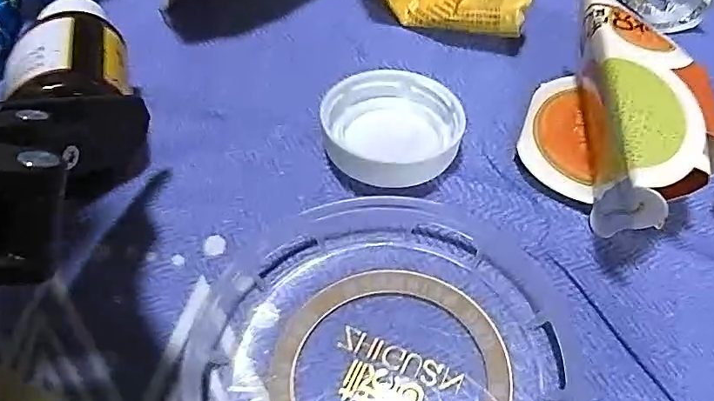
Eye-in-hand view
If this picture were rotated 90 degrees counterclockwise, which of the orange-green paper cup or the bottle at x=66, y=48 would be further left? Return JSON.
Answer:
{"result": "the bottle"}
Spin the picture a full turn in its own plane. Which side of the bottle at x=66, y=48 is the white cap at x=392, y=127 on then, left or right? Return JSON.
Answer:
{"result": "right"}
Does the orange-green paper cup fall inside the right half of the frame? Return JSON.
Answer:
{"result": "yes"}
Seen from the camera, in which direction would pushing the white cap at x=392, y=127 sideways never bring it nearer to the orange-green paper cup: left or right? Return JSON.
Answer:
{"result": "left"}
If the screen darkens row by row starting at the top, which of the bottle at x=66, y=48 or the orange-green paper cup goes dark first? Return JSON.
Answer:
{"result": "the bottle"}
